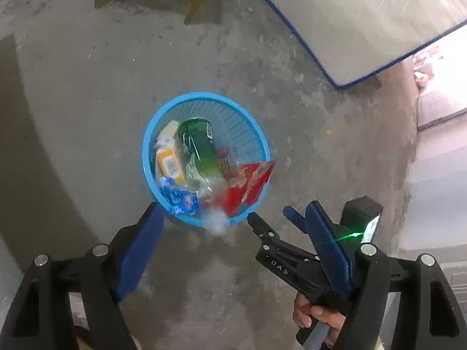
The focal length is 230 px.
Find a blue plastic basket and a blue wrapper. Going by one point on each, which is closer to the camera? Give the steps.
Blue plastic basket: pixel (237, 130), depth ≈ 49.8 cm
Blue wrapper: pixel (183, 201), depth ≈ 34.9 cm
Compare the depths: 34.9 < 49.8
Answer: blue wrapper
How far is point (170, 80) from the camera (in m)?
0.637
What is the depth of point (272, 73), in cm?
85.5
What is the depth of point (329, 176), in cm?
86.7
